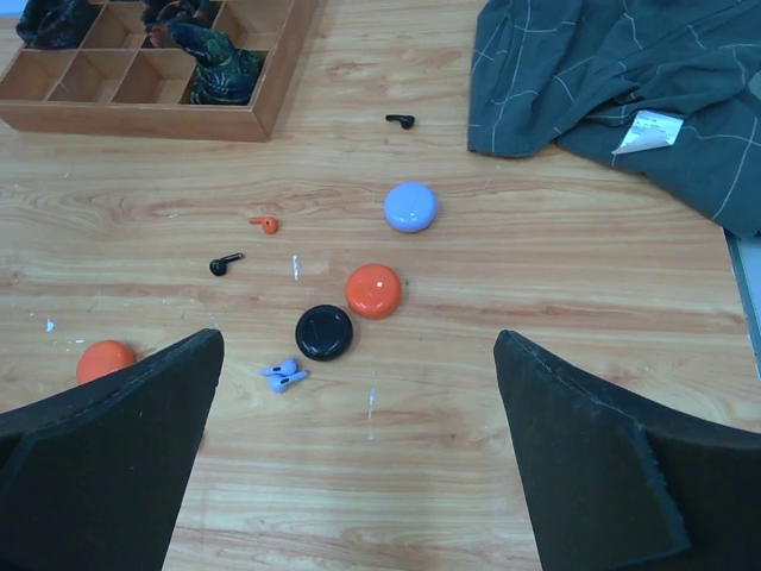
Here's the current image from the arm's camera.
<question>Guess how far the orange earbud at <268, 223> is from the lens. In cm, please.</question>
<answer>45.9 cm</answer>
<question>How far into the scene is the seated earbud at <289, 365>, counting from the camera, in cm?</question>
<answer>38.8 cm</answer>
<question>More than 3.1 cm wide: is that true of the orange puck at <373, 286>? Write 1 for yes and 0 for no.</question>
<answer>1</answer>
